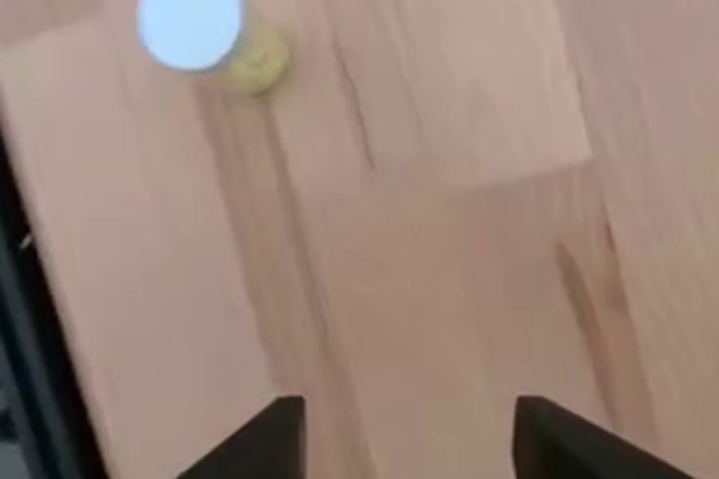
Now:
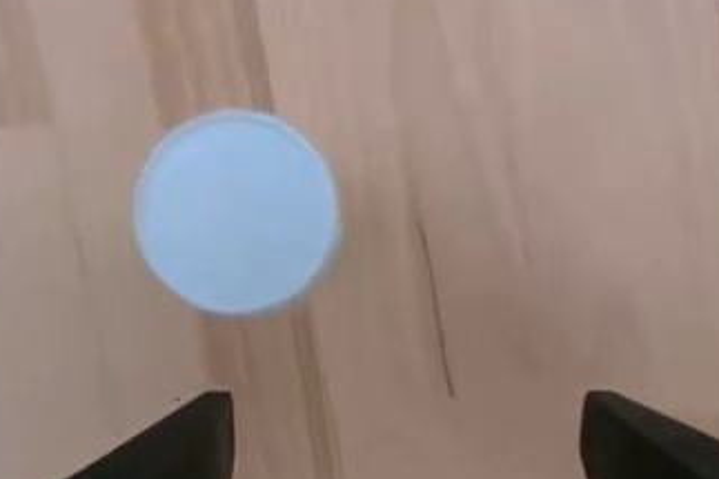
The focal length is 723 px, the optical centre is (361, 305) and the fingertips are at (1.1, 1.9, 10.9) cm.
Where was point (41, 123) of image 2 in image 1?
[96, 14]
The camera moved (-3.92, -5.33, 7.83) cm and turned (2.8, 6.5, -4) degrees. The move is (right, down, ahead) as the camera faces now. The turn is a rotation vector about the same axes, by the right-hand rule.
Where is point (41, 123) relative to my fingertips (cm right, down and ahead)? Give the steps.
In image 1: (96, 14)
Lens distortion: small
Corrected for the turn = (96, 14) rotated by (-2.8, -6.5, 4) degrees = (26, 20)
Disparity in y = 20 − 123 = -103 px
Pixels from centre = 20 − 305 = -285 px
Depth = (focal length × move down − pixels from centre × move ahead) ÷ disparity = (723 × (-5.33) − (-285) × 7.83) ÷ (-103) = (-3853.59 − (-2231.55)) ÷ (-103) = -1622.04 ÷ (-103) = 15.7 cm
Right of the camera = (x − centre x) × depth ÷ focal length = (41 − 361) × 15.7 ÷ 723 = -6.9 cm
Down from the camera = (y − centre y) × depth ÷ focal length = (123 − 305) × 15.7 ÷ 723 = -4.0 cm
From the fingertips = (right, down, depth) − fingertips = (-6.9, -4.0, 15.7) − (1.1, 1.9, 10.9) = (-8.0, -5.9, 4.8) cm
If I closed now, would that point be between the fingertips? no
